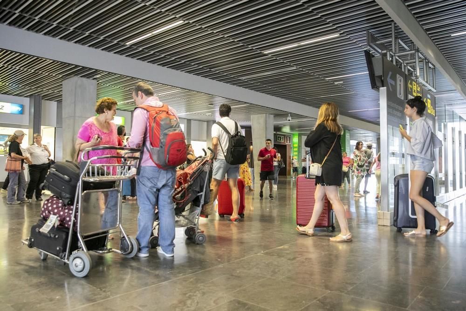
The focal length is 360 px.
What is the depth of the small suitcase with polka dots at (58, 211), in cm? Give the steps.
Endpoints: (42, 204), (71, 216)
Actual size ≈ 25.2 cm
Size in the image = sqrt((71 - 42)^2 + (216 - 204)^2) = 31 px
Distance = focal length * actual size / size in the image = 360 * 25.2 / 31 = 292.6 cm
